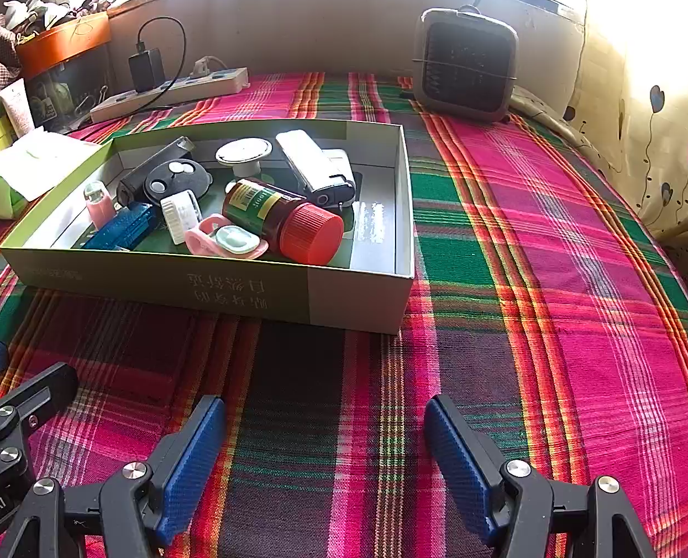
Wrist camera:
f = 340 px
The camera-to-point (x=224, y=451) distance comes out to 10.6 cm.
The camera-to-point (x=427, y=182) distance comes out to 23.5 cm.
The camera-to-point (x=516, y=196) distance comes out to 23.5 cm.
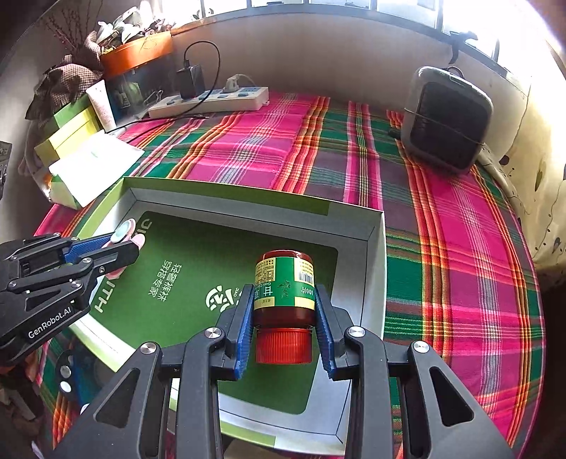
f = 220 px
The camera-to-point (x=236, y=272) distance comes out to 15.1 cm.
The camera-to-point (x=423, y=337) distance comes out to 11.7 cm.
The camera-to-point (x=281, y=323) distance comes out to 9.1 cm.
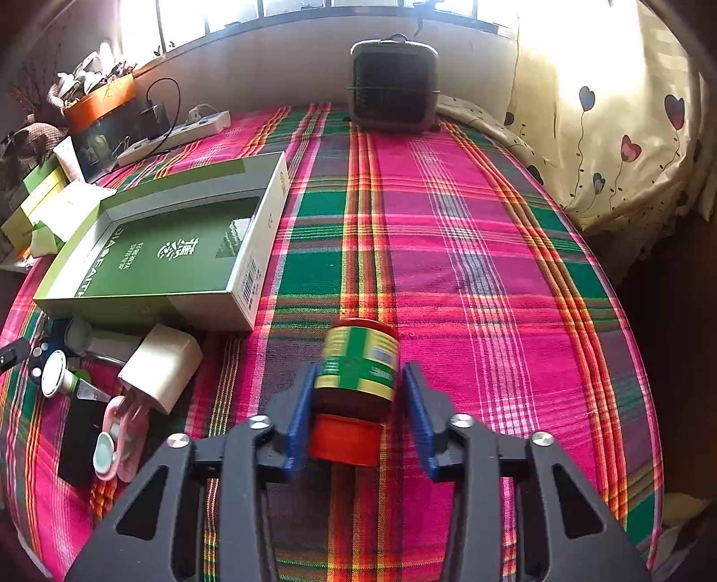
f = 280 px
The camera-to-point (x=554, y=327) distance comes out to 13.9 cm.
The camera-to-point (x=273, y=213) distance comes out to 17.8 cm.
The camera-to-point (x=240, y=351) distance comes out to 13.5 cm.
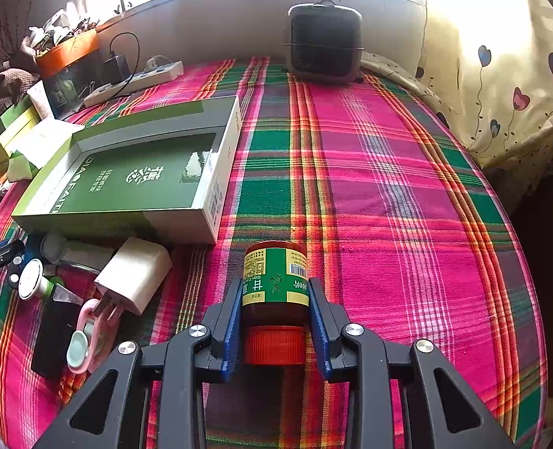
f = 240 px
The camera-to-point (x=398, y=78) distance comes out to 34.4 cm.
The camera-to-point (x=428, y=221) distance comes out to 15.4 cm.
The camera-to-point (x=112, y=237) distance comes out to 13.9 cm.
